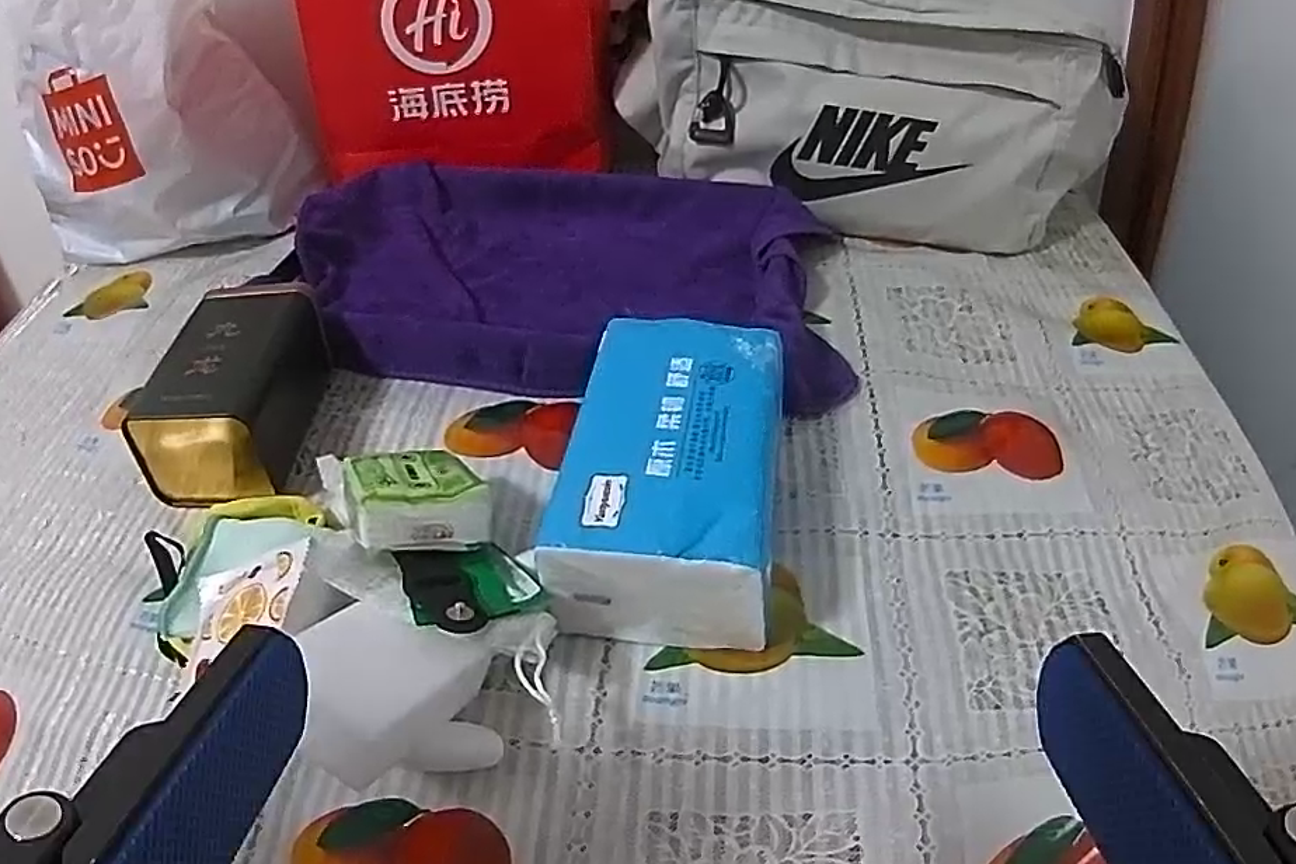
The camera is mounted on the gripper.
Distance of the white sponge located at (396,689) relative to the purple towel located at (544,262)? In inches, please. Reply in plain English.
14.1 in
Determine whether the blue tissue pack located at (669,480) is wider than 5 in. (Y/N)
N
depth check: the blue tissue pack located at (669,480) vs the purple towel located at (544,262), which is farther
Reply in plain English.
The purple towel is the farther one.
